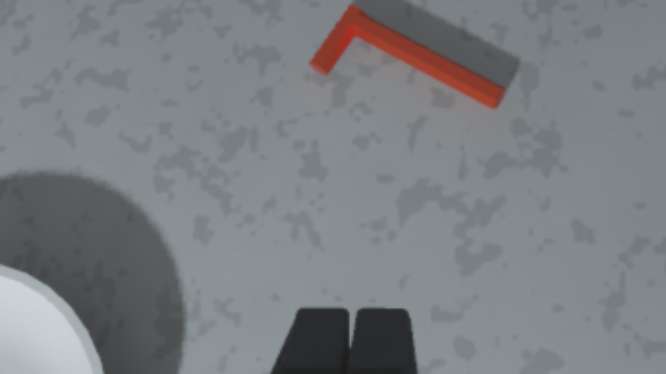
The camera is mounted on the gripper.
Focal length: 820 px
Prompt: If the gripper were to line up with the surface at (203, 78), would it shift left or right?
Response: left

Prompt: Compute the up-down displacement of the hex key seen at (404, 53) from the gripper's pointing axis in the end effector's frame.
Response: 18 mm up

Prompt: In gripper-forward terms, how far away is the hex key seen at (404, 53) from the tips?
Response: ~153 mm

Prompt: What's the gripper-frame vertical offset between the gripper's line and the surface at (203, 78)?
Response: 7 mm up

Prompt: how far forward along the gripper's pointing direction is the surface at (203, 78) relative to the finger tips
Response: ~164 mm

